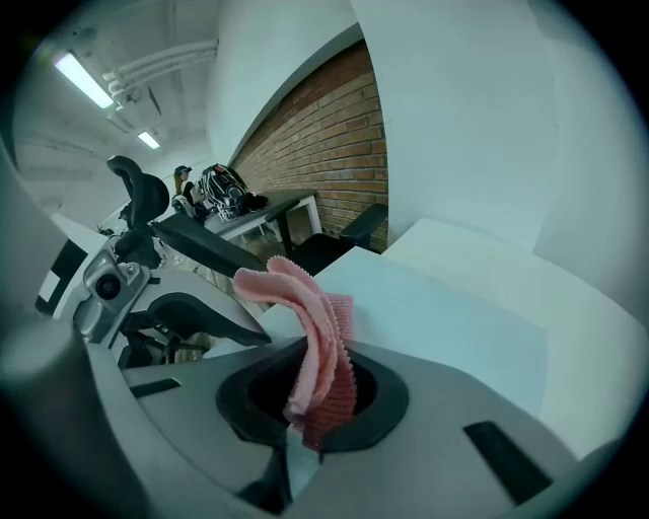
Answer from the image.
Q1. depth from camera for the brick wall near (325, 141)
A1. 735 mm

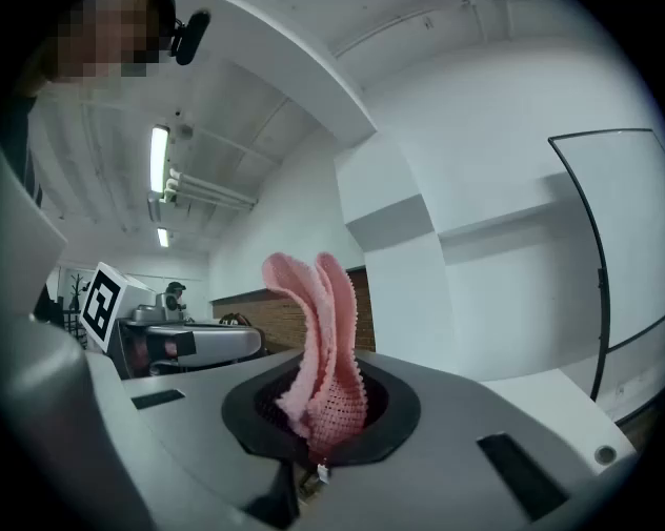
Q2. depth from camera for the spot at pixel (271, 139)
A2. 1529 mm

